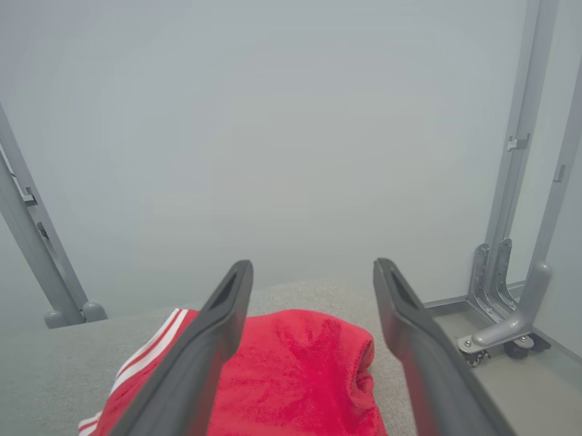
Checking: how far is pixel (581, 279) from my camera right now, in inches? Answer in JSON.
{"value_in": 21.5}
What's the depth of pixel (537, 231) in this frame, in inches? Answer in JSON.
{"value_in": 26.4}
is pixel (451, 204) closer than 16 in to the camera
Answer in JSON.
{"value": false}
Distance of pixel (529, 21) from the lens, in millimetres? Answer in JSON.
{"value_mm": 571}
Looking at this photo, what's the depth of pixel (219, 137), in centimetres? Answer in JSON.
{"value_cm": 58.4}
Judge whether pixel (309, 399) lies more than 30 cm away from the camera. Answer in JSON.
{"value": false}
